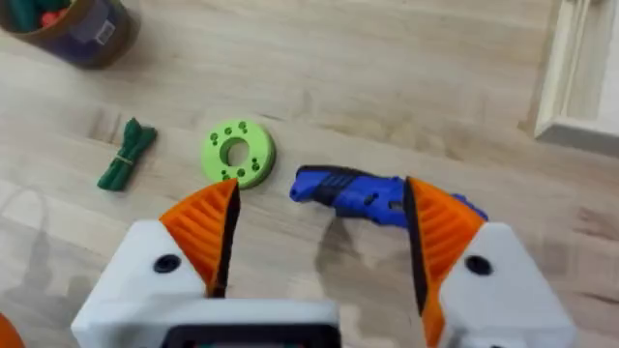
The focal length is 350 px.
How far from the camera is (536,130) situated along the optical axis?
1.266 ft

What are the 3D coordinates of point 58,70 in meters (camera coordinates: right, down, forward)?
(-0.383, -0.148, 0.530)

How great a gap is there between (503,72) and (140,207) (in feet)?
1.547

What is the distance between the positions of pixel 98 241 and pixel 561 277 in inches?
20.89

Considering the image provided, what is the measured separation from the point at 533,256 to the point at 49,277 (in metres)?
0.570

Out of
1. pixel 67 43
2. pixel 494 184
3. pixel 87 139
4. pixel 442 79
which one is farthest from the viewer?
pixel 87 139

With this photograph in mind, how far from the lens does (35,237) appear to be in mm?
470

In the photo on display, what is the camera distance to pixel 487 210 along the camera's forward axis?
1.240 ft

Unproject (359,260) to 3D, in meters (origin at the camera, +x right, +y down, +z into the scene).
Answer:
(0.050, 0.101, 0.389)

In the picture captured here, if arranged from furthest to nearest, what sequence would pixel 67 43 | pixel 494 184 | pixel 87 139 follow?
pixel 87 139 > pixel 67 43 > pixel 494 184

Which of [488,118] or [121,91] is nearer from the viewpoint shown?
[488,118]

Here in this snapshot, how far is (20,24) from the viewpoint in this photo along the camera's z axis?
1.522 ft

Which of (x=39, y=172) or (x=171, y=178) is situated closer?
(x=171, y=178)

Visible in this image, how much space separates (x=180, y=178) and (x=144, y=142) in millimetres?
69

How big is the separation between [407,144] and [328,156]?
0.306 feet

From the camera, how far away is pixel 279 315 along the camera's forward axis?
11.3 cm

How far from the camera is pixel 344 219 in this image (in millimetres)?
402

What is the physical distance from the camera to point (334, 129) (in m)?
0.431

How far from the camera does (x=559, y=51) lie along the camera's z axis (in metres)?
0.395

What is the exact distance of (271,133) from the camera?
0.444 meters

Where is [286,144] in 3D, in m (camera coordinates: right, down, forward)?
(-0.034, -0.029, 0.437)

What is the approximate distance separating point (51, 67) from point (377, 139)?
0.500m

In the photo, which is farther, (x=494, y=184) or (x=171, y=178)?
(x=171, y=178)
